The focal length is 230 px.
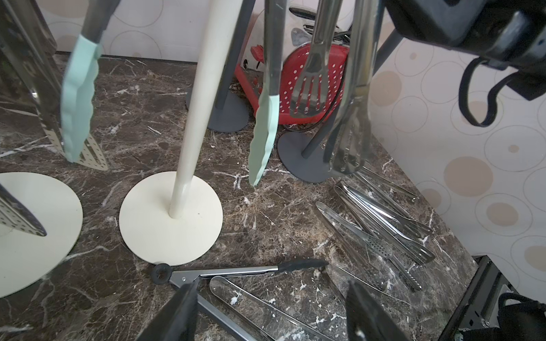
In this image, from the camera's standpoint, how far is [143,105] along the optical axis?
16.69 inches

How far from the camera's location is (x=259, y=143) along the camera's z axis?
0.568ft

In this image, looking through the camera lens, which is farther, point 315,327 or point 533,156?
point 533,156

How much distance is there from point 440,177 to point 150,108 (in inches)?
30.56

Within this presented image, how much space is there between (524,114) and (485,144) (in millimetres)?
90

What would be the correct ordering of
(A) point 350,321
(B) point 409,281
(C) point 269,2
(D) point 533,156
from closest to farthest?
(A) point 350,321 < (C) point 269,2 < (B) point 409,281 < (D) point 533,156

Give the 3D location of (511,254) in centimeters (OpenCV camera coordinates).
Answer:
(60.5, 19.8, 58.9)

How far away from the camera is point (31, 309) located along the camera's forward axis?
228mm

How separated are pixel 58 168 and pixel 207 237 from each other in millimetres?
220

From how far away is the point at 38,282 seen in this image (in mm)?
240

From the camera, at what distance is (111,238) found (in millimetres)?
289

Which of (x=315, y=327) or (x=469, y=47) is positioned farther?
(x=315, y=327)

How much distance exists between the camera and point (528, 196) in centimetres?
54.7

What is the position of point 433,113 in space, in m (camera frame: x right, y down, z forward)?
(0.464, -0.153, 0.662)

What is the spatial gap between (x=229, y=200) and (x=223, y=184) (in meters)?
0.031

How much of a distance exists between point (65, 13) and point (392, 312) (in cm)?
76.7

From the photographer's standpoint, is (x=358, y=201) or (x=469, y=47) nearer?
(x=469, y=47)

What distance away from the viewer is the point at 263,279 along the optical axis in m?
0.342

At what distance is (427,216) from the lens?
609 millimetres

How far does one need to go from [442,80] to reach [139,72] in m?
0.761

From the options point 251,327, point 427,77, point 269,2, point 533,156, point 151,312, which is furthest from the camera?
point 427,77

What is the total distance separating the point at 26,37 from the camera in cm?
12.0

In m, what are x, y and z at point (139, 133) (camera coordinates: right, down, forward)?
(-0.227, -0.059, 0.388)
